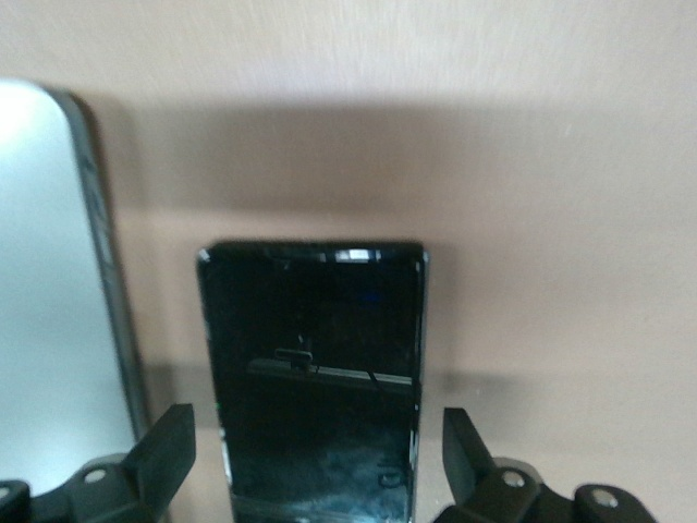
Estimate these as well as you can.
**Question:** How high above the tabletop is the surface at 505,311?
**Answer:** around 0.0 cm

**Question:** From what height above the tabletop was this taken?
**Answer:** around 12.6 cm

